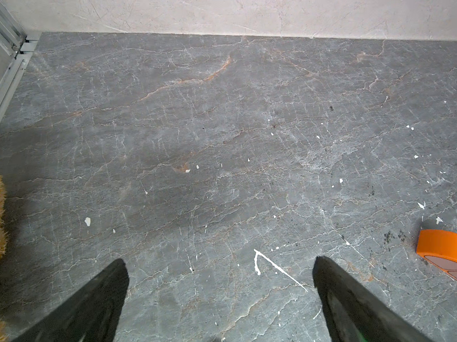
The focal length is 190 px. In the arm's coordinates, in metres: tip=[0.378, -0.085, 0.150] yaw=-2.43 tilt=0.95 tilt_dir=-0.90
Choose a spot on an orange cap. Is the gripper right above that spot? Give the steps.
Orange cap: pixel (444, 245)
Where the gripper would land: (215, 272)
Gap right in the picture ≈ 0.261 m
Gap up in the picture ≈ 0.024 m
Picture right, in the arm's axes = (cos(yaw), sin(yaw)) = (cos(-2.43), sin(-2.43)) = (-0.757, -0.653)
Picture up, in the arm's axes = (-sin(yaw), cos(yaw)) = (0.653, -0.757)
Move = gap right * picture right + gap up * picture up = 0.261 * (-0.757, -0.653) + 0.024 * (0.653, -0.757) = (-0.182, -0.189) m
Target = tip + move = (0.378, -0.085) + (-0.182, -0.189) = (0.196, -0.274) m
Distance to move = sqrt((-0.182)^2 + (-0.189)^2) = 0.262 m
Lined up (within 0.02 m)? 0.262 >= 0.02, so no
